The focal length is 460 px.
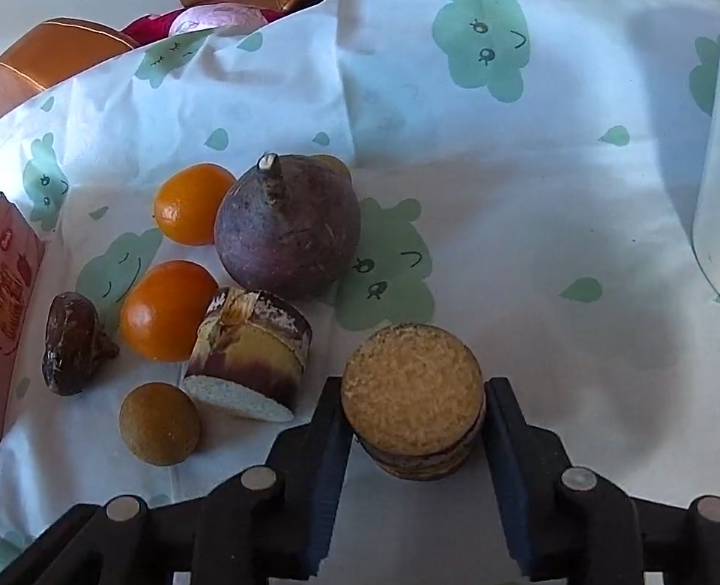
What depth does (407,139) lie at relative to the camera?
19.8 cm

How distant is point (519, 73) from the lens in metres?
0.178

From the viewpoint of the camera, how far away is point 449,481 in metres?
0.114

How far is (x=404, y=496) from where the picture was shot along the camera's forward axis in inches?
4.49

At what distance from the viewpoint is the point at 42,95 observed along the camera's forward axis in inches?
10.21

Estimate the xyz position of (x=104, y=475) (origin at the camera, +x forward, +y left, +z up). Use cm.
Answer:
(13.7, 9.3, -6.5)

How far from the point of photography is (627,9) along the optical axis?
0.160 m

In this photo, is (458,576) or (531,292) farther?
(531,292)

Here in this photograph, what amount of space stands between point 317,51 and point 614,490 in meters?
0.209

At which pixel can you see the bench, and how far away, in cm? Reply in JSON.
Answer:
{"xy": [559, 177], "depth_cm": 17.3}

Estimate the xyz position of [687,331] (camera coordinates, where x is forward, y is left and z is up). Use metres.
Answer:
(0.121, -0.105, -0.014)

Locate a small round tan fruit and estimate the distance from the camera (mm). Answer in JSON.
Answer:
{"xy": [159, 424], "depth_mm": 125}

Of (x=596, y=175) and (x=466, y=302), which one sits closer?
(x=466, y=302)

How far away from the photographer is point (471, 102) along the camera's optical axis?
0.608ft

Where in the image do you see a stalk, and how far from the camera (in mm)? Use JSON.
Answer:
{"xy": [249, 356], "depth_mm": 117}

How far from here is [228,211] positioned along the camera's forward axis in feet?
0.476

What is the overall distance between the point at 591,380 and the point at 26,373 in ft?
0.765

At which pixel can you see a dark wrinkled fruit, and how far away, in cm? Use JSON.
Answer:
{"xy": [73, 334], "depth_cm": 15.0}

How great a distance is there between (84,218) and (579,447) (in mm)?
272

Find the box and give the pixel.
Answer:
[1,296]

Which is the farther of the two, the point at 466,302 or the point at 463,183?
the point at 463,183

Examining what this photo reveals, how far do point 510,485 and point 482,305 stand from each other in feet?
0.245
